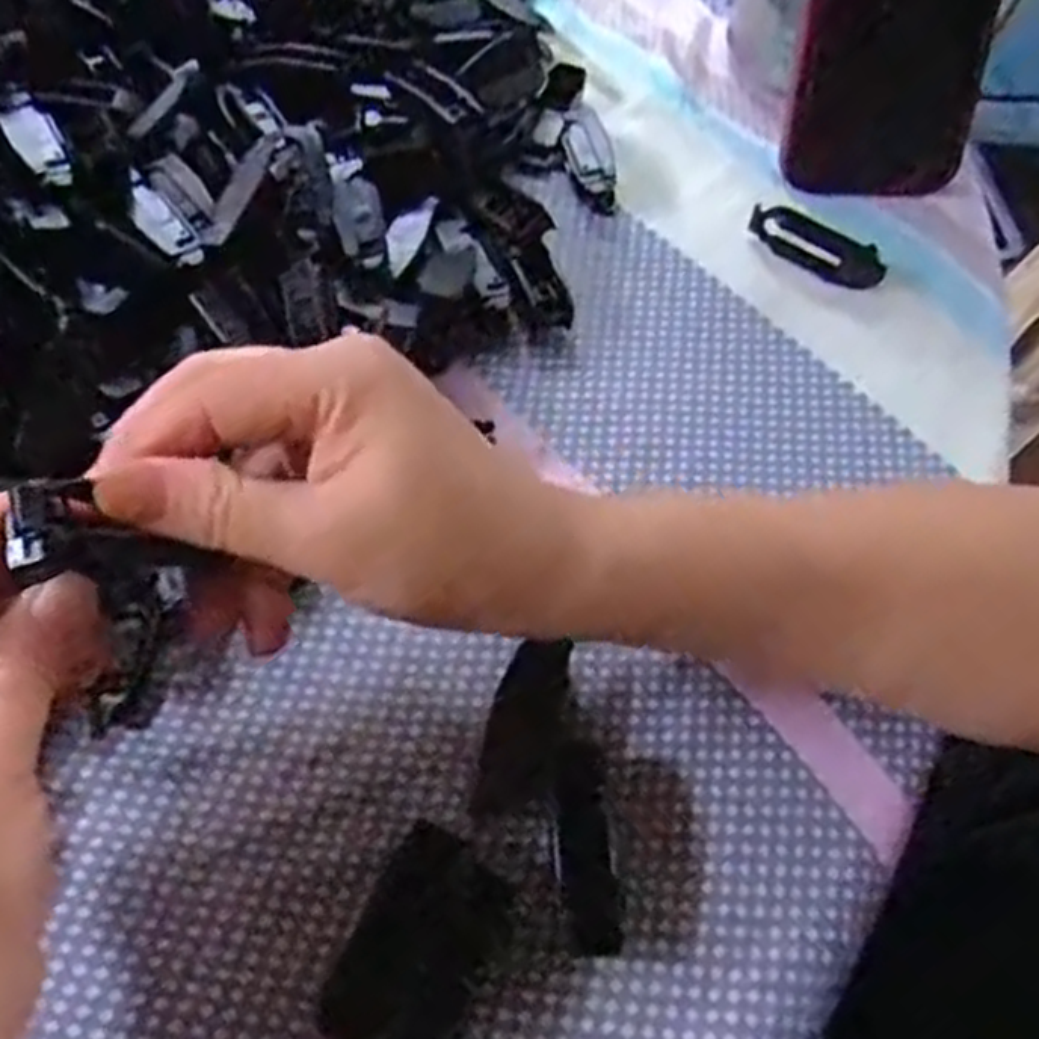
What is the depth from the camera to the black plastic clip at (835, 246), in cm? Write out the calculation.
Edge pixels: (750, 216), (884, 277)
Real size parallel to the image plane ≈ 5.7 cm
Apparent size = √((884 − 750)² + (277 − 216)²) = 147 px
Focal length ≈ 1100 px
Depth = focal length × real size / apparent size = 1100 × 5.7 / 147 = 42.7 cm
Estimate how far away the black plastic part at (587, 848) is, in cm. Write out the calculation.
Edge pixels: (568, 740), (599, 956)
Real size parallel to the image plane ≈ 5.9 cm
Apparent size = √((599 − 568)² + (956 − 740)²) = 218 px
Depth = focal length × real size / apparent size = 1100 × 5.9 / 218 = 29.8 cm
